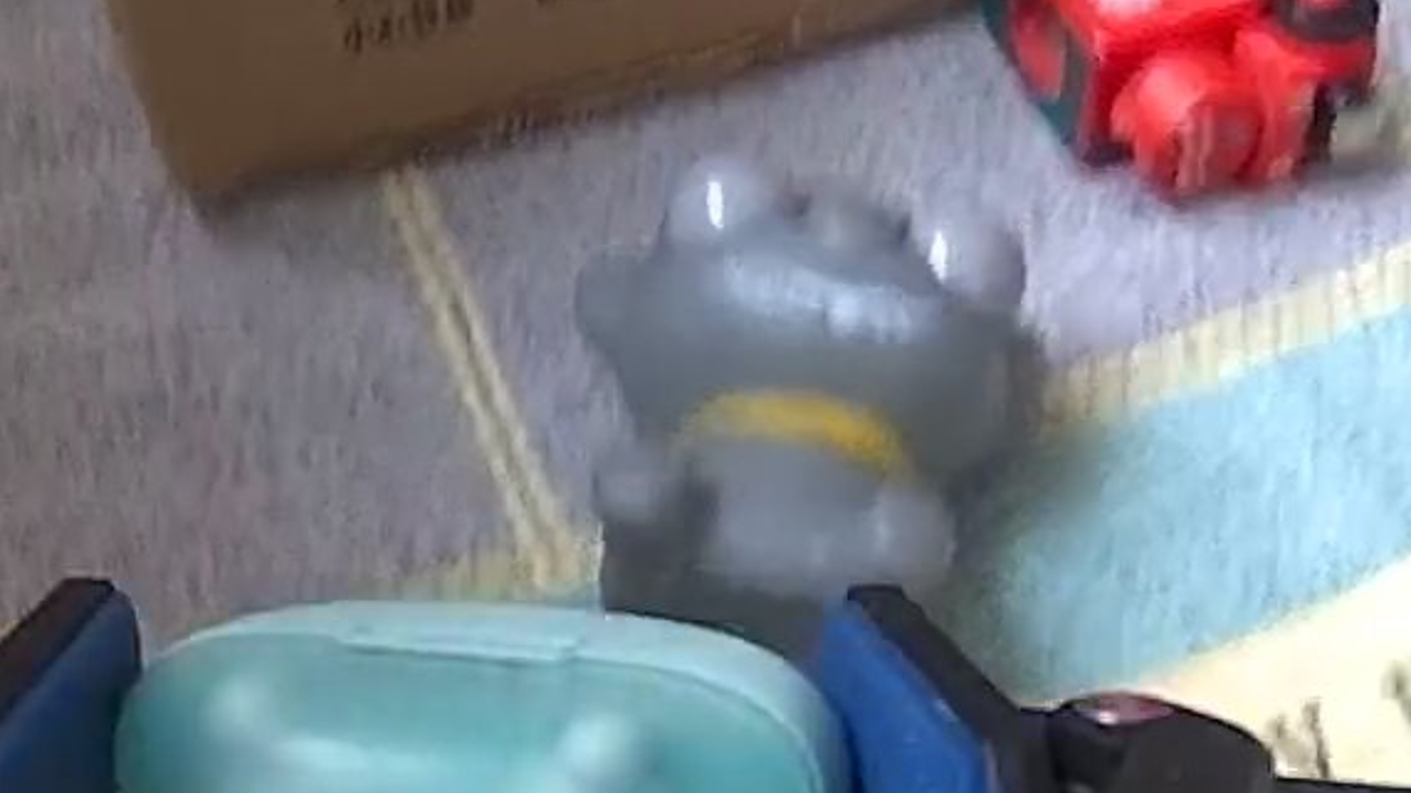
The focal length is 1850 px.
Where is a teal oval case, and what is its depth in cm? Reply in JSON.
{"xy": [389, 772], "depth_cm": 12.3}
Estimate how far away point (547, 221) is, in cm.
26.7
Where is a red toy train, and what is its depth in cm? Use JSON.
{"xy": [1172, 25], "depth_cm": 25.0}
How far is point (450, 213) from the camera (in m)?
0.269
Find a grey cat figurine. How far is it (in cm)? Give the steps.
Pixel: (829, 359)
Edge pixels: (611, 372), (991, 464)
Size in the image = sqrt((991 - 611)^2 + (464 - 372)^2) = 391 px
Actual size: about 4.7 cm
Distance = focal length * actual size / size in the image = 1850 * 4.7 / 391 = 22.2 cm
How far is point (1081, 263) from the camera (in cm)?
25.6
